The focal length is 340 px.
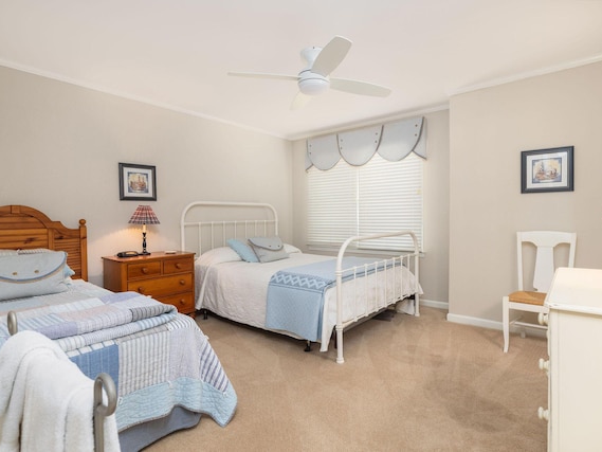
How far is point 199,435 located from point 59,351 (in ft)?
3.92

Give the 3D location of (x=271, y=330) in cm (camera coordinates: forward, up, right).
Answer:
(310, -94, -26)

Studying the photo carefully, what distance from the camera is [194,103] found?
3.77 metres

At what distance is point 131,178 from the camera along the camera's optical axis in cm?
355

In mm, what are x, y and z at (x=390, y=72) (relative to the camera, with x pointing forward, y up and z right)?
(2992, 1335, 784)

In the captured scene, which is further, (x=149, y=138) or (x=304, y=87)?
(x=149, y=138)

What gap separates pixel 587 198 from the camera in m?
2.85

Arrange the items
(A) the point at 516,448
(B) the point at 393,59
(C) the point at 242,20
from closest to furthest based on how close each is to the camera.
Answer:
(A) the point at 516,448
(C) the point at 242,20
(B) the point at 393,59

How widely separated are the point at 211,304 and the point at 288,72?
2415mm

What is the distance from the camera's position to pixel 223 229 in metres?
4.46

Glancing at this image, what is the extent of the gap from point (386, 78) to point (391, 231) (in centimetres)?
195

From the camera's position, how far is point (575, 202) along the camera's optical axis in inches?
114

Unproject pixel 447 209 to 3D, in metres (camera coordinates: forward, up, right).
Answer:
(3.99, 0.20, 1.70)

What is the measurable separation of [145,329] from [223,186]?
2.91 meters

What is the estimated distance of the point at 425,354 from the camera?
2.82m

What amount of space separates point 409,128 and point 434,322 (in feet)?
7.35

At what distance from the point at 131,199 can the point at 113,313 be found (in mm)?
2155

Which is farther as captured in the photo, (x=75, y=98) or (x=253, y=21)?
(x=75, y=98)

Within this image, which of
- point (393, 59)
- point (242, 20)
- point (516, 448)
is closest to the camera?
point (516, 448)

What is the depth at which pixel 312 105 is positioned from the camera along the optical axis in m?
3.86

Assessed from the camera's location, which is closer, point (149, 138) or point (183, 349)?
point (183, 349)

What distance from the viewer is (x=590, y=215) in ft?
9.31

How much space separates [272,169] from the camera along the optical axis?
5114 millimetres
